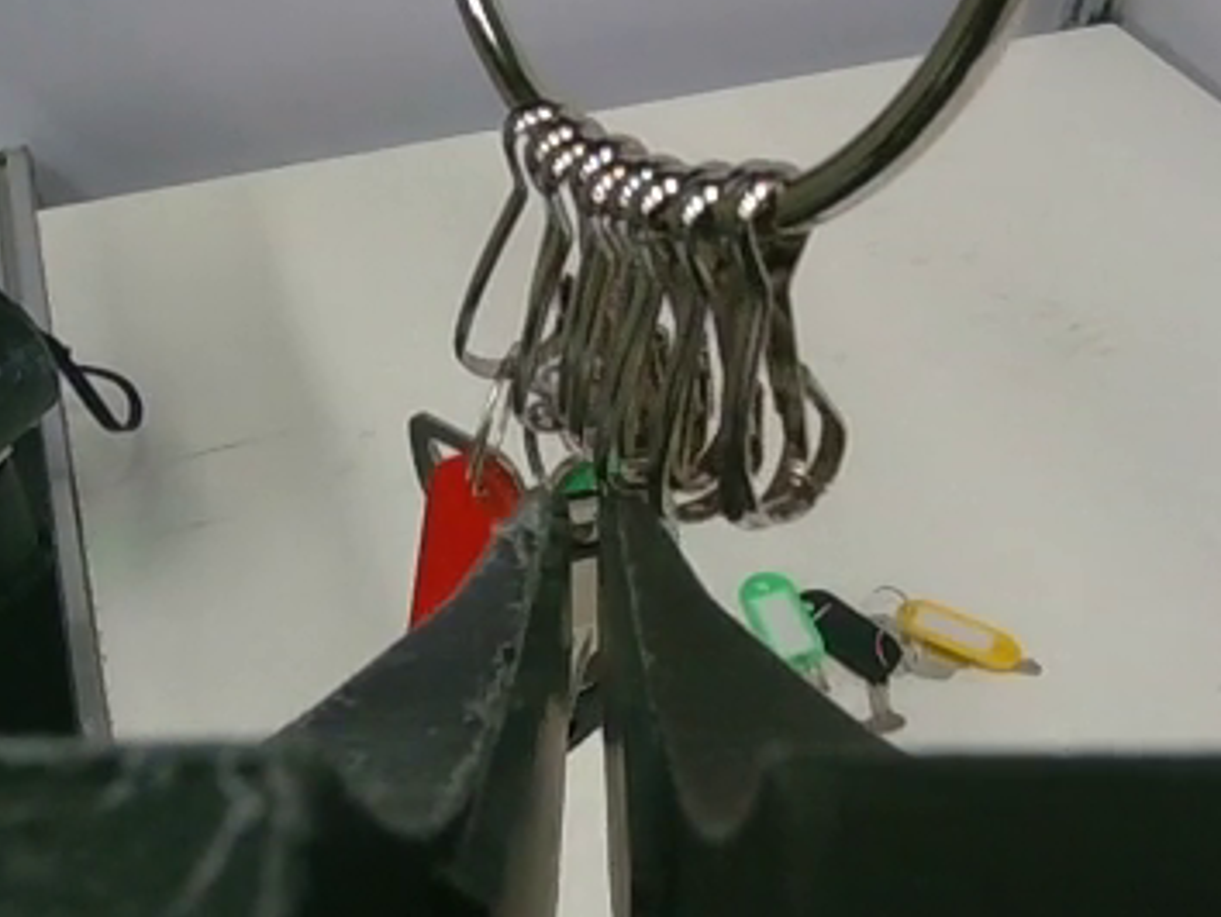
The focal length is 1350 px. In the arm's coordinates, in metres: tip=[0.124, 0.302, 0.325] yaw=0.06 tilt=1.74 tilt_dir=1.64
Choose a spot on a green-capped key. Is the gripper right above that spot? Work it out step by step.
Green-capped key: pixel (577, 484)
Spot straight below the gripper: (585, 520)
Offset right in the picture ≈ -0.001 m
Offset up in the picture ≈ 0.002 m
Picture right, in the arm's axes = (cos(yaw), sin(yaw)) = (cos(0.06), sin(0.06)) = (0.998, 0.060)
Picture up, in the arm's axes = (-sin(yaw), cos(yaw)) = (-0.060, 0.998)
Move = offset right × picture right + offset up × picture up = -0.001 × (0.998, 0.060) + 0.002 × (-0.060, 0.998) = (-0.001, 0.002) m
New position = tip + move = (0.124, 0.302) + (-0.001, 0.002) = (0.123, 0.304) m
Length of the move = √((-0.001)² + 0.002²) = 0.002 m
Lined up (within 0.02 m)? 0.002 < 0.02, so yes
